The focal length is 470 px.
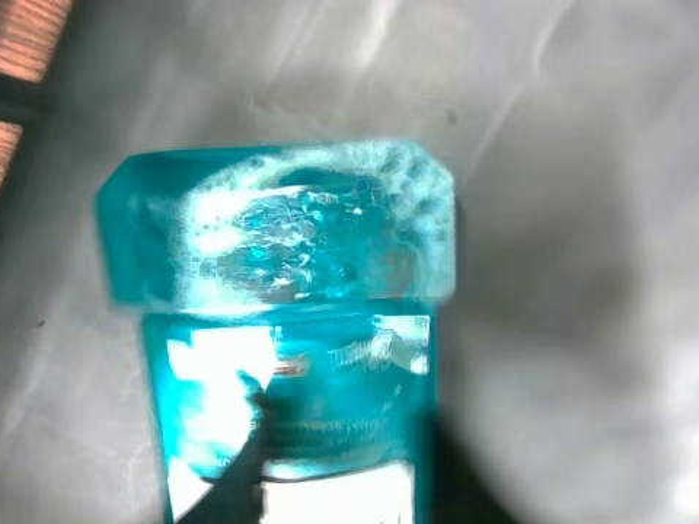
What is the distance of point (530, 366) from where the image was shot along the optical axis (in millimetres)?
132

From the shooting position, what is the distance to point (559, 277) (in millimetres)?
127

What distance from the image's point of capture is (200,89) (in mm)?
122

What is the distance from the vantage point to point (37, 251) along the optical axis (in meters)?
0.13

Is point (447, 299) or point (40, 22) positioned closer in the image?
point (40, 22)

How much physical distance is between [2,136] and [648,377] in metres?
0.17

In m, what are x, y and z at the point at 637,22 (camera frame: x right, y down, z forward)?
(0.070, -0.058, 0.113)

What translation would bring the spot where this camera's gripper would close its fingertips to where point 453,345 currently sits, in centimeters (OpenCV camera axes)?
(3.0, -1.0, 3.7)

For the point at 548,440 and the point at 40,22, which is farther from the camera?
the point at 548,440

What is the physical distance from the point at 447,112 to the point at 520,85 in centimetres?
1.9

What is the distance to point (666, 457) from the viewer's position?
0.442 ft

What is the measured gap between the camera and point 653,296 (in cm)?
12.6

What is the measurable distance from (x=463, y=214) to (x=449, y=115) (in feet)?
0.08

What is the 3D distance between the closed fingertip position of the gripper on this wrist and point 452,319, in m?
0.05

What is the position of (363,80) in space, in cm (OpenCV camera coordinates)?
(0.4, -4.6, 12.0)

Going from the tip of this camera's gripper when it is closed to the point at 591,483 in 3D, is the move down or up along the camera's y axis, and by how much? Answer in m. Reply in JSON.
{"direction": "down", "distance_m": 0.032}

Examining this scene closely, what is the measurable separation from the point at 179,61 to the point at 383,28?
5.2cm

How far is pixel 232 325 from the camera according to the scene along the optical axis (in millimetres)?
96

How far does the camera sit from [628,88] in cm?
11.7

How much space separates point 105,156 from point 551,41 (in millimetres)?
117

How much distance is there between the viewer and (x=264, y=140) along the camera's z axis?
124 mm

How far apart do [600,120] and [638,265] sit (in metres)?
0.04

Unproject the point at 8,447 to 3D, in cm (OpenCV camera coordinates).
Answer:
(-10.7, 5.8, 14.7)

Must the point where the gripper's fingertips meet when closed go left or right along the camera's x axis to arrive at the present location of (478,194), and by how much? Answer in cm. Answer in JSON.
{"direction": "right", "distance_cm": 3.4}
